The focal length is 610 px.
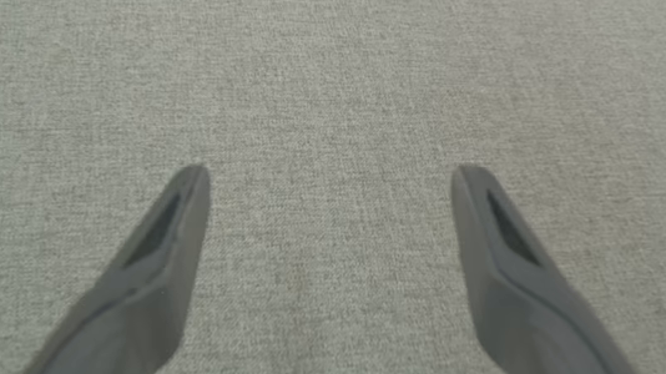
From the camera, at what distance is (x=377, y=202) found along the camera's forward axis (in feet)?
0.667

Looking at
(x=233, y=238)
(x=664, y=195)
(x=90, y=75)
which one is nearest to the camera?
(x=233, y=238)

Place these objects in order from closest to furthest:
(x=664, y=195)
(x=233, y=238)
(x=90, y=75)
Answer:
(x=233, y=238) → (x=90, y=75) → (x=664, y=195)

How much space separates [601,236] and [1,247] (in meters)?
0.192

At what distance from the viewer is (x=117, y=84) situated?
8.20 inches

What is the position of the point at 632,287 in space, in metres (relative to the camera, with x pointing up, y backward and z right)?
(-0.033, -0.209, 0.101)

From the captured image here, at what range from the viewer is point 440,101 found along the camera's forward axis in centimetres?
23.2

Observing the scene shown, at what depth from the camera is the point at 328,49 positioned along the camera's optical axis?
23.5cm

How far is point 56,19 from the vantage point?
0.723ft

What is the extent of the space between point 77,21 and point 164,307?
0.173m

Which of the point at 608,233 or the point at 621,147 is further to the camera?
the point at 621,147

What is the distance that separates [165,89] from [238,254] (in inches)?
2.65

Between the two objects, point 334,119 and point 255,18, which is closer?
point 334,119

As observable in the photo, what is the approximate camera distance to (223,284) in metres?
0.181

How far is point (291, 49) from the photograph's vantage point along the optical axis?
0.231 meters

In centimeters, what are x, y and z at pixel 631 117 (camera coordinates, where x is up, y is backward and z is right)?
(2.8, -24.7, 12.2)

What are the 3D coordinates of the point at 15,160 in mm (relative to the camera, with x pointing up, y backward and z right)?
(8, -187, -98)

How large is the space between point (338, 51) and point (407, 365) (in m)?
0.118

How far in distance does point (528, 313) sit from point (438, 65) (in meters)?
0.177

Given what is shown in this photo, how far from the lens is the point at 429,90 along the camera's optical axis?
0.765ft

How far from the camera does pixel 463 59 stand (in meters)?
0.246

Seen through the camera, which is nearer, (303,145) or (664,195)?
(303,145)

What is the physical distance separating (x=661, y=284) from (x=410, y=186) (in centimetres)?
9.2
